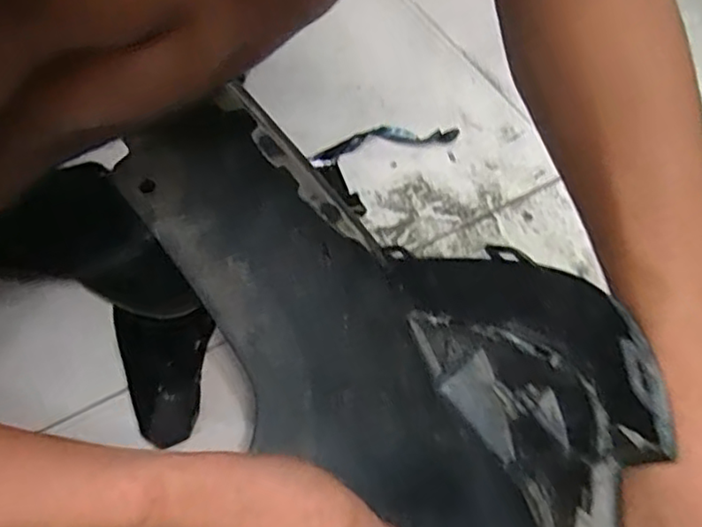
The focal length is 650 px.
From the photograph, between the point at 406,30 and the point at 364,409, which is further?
the point at 406,30

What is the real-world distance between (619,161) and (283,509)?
216 mm

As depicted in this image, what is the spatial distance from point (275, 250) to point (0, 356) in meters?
0.247

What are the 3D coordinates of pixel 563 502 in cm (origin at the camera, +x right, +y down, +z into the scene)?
(10.6, 11.9, 32.2)

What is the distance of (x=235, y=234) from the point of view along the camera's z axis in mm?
524

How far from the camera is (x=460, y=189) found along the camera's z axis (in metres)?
0.643

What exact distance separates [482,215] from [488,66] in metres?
0.208

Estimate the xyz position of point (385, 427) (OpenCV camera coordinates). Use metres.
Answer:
(0.024, 0.116, 0.458)

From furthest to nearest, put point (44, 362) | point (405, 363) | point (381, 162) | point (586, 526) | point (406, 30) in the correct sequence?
point (406, 30) → point (381, 162) → point (44, 362) → point (405, 363) → point (586, 526)

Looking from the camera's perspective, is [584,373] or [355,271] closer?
[584,373]

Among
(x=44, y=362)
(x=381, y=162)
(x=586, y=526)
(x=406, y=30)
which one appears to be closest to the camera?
(x=586, y=526)

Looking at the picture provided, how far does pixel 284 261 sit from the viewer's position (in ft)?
1.688

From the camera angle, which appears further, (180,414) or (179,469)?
(180,414)

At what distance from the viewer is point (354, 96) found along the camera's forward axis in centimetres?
69.2

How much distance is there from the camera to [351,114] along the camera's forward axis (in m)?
0.685

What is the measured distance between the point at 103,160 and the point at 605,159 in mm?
457

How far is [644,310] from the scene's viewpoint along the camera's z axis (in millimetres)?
279

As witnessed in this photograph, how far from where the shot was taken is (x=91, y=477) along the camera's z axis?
287mm

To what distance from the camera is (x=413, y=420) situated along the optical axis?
449mm

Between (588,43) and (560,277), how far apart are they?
4.22 inches

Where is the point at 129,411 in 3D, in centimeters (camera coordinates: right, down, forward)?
(-17.3, 11.6, 50.7)

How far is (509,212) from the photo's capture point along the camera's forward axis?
63.2 cm

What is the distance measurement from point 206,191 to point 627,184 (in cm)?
34.6
